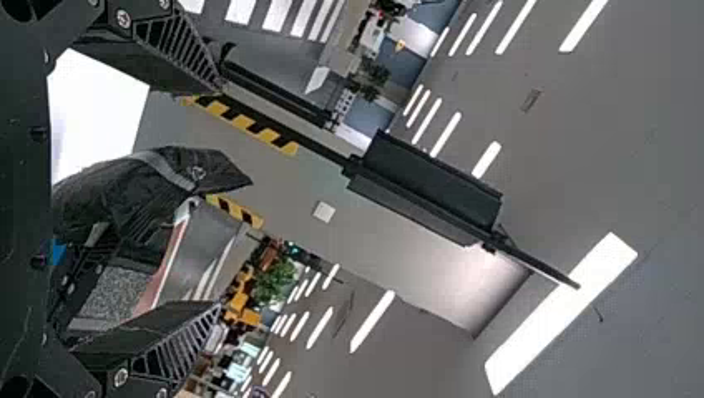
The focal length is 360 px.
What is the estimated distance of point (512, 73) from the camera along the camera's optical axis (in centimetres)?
484.3

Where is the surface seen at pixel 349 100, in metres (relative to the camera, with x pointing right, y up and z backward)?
(-0.108, 3.118, -11.563)

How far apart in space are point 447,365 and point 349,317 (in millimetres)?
3084

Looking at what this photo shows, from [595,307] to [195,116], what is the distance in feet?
8.65

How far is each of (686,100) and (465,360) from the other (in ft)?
7.26

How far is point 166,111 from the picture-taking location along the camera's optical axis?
7.032 ft

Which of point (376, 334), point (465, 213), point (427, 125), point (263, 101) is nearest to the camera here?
point (465, 213)

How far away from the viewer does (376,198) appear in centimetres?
174.2

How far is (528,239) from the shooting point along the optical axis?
2.81 m

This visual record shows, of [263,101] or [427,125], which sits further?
[427,125]

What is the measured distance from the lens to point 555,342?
6.736 ft

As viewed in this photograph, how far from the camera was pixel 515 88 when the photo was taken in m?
4.48

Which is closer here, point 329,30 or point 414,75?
point 329,30

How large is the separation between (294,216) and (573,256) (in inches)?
73.05

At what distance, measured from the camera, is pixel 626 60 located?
2.73 meters

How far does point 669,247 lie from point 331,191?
185.2 centimetres

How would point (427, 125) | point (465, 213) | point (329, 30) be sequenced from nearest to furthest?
point (465, 213) → point (329, 30) → point (427, 125)

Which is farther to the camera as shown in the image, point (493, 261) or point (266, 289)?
point (266, 289)

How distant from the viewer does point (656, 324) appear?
5.288 ft

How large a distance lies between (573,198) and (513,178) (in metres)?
0.94

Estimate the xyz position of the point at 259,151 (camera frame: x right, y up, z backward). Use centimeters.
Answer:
(-61.9, 30.3, -239.4)

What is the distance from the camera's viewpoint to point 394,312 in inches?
178.17

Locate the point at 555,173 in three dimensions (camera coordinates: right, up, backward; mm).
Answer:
(1641, 193, -2898)
